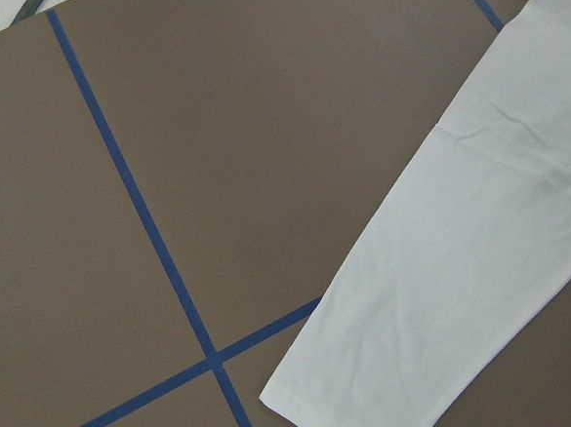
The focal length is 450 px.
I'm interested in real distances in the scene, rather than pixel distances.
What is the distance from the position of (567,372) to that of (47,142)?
0.514 metres

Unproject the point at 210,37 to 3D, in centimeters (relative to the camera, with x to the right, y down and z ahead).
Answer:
(-7.7, -18.0, 46.4)

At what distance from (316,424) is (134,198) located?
0.257 m

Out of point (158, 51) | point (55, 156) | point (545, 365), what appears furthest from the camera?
point (158, 51)

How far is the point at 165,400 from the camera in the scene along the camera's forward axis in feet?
1.243

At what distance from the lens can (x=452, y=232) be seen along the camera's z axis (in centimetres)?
41.4

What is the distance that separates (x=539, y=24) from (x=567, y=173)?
0.525ft

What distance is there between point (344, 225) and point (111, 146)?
0.234m

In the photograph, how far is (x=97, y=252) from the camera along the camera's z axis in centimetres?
40.9

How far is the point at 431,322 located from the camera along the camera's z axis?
39.5 cm

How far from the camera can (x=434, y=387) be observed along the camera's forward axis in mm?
382

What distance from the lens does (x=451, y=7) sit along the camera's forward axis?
18.62 inches

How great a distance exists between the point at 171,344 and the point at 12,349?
139mm

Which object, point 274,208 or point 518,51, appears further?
point 518,51

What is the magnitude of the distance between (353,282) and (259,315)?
89mm

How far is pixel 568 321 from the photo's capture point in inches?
15.58

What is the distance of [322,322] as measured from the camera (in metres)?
0.395

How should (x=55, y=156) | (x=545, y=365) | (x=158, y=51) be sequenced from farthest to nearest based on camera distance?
(x=158, y=51), (x=55, y=156), (x=545, y=365)

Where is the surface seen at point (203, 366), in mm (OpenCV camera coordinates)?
(-70, 131, 386)

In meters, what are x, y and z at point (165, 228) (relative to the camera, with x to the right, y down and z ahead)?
(-0.110, 0.014, 0.415)

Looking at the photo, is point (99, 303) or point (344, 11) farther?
point (344, 11)

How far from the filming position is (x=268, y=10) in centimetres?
47.2
